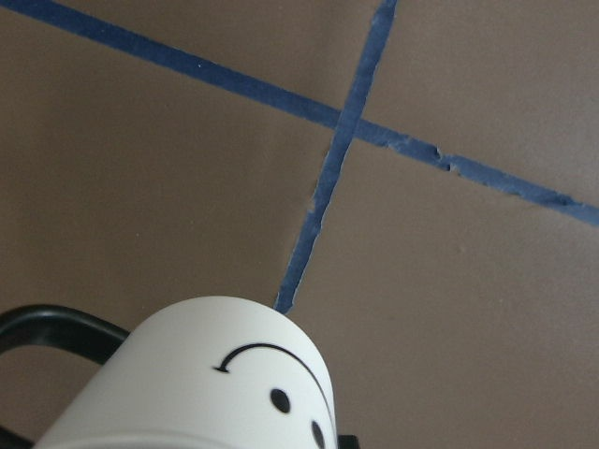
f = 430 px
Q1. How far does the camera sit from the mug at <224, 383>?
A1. The mug at <224, 383> sits about 90 millimeters away.

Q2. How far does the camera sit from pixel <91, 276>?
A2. Pixel <91, 276> sits about 214 millimeters away.

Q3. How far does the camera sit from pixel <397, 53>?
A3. Pixel <397, 53> sits about 215 millimeters away.

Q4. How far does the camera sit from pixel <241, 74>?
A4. Pixel <241, 74> sits about 207 millimeters away.

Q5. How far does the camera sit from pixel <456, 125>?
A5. Pixel <456, 125> sits about 224 millimeters away.

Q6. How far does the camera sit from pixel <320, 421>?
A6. Pixel <320, 421> sits about 103 millimeters away.

